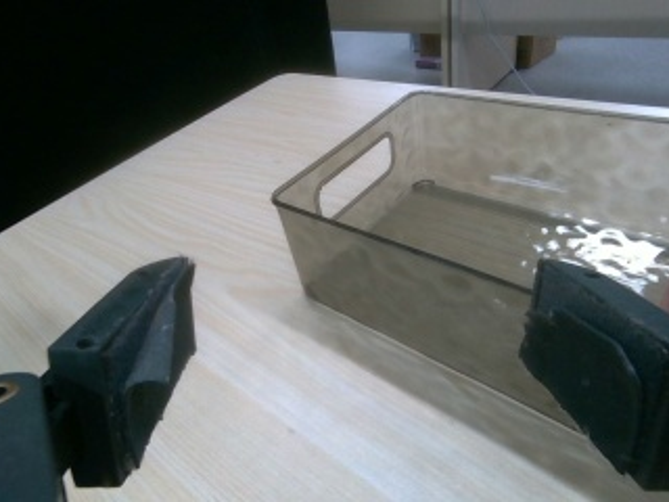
Relative to the camera, the bin at <377, 239> sits at a depth of 20.8cm.
Relative to the camera, point <116, 262> sits at a depth of 36.6cm.
Relative to the camera, point <379, 74> sits at a depth of 238.5cm.
Relative to the camera, point <247, 239> sits at a depth of 35.9cm.
